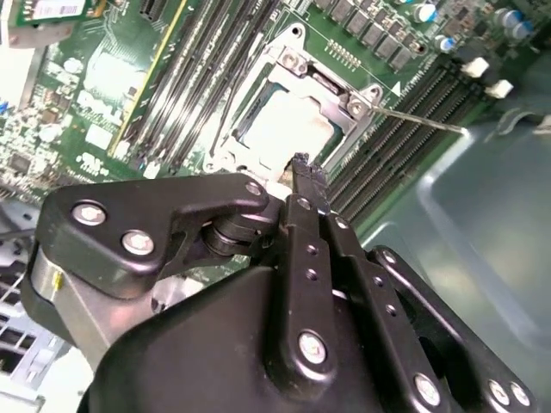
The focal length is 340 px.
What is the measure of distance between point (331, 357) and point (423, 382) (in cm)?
2.0

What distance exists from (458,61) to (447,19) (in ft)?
0.079

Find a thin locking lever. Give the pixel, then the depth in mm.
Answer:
(422, 121), 203 mm

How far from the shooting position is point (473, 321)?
0.150 m

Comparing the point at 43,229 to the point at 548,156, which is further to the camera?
the point at 548,156

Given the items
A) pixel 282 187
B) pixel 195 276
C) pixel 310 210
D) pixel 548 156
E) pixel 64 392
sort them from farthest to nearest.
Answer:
pixel 195 276 > pixel 64 392 > pixel 548 156 > pixel 282 187 > pixel 310 210

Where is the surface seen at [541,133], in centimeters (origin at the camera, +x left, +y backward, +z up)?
(-13.3, -16.8, 3.5)

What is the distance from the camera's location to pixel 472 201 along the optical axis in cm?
18.5

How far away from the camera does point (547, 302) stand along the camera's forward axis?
12.9 centimetres

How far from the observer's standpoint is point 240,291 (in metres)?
0.077

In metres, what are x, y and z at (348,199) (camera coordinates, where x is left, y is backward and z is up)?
(-0.050, -0.232, 0.004)

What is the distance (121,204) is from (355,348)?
62 millimetres

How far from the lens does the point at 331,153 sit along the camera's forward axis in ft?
0.693

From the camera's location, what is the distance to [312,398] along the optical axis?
6.0 cm

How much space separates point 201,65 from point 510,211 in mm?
174

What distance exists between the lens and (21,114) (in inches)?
7.90

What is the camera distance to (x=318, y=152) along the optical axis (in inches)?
8.20

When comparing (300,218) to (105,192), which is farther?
(300,218)
